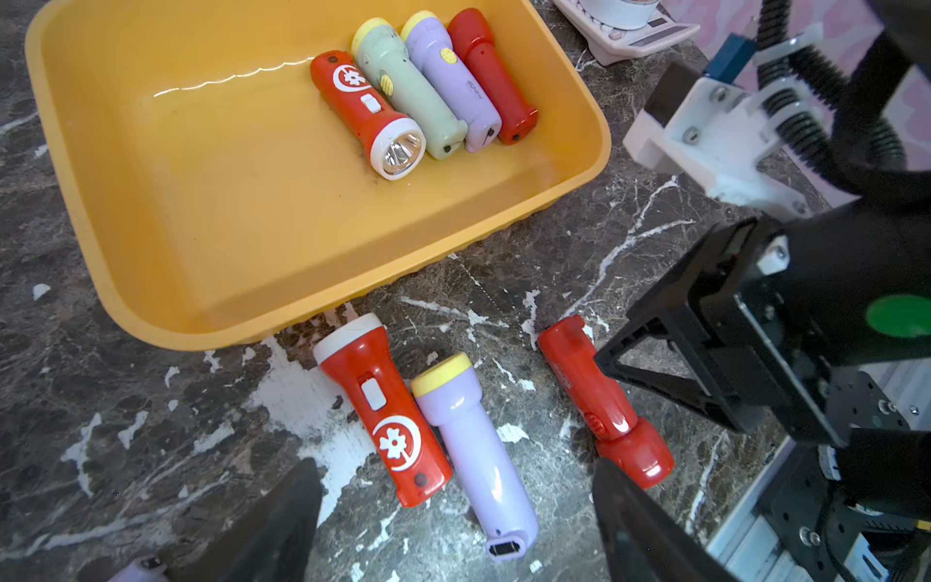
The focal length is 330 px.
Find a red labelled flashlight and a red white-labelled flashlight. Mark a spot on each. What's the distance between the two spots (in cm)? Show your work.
Red labelled flashlight: at (632, 443), depth ≈ 22.8 cm
Red white-labelled flashlight: at (389, 134), depth ≈ 24.3 cm
Difference in the image plane ≈ 27.1 cm
Depth difference = 24.3 - 22.8 = 1.5 cm
Distance = √(difference in the image plane² + depth difference²) = √(27.1² + 1.5²) = 27.1 cm
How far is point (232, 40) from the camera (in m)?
0.263
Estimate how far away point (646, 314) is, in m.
0.158
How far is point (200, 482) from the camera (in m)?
0.206
